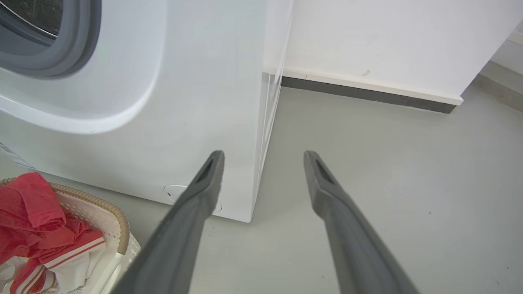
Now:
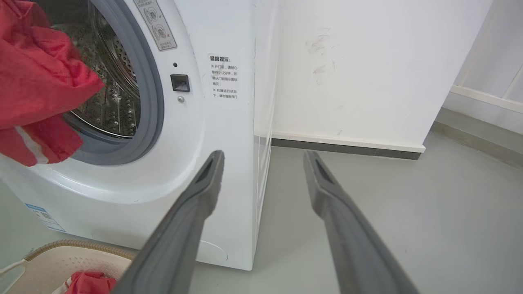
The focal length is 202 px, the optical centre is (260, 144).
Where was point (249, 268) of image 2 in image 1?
[247, 220]
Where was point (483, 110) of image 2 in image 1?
out of view
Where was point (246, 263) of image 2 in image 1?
[244, 216]
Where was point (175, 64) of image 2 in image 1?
out of view
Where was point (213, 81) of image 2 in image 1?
out of view
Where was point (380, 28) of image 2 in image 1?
out of view
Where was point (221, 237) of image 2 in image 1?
hidden
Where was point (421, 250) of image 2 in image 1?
[445, 215]
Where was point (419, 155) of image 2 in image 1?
[453, 108]
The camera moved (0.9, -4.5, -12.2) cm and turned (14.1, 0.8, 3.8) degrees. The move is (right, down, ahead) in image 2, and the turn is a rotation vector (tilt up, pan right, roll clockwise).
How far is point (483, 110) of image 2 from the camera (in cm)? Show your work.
Match in image 1: out of view, so can't triangulate
Estimated depth ≈ 108.6 cm
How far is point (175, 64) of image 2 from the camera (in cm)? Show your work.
Match in image 1: out of view, so can't triangulate
Estimated depth ≈ 24.9 cm
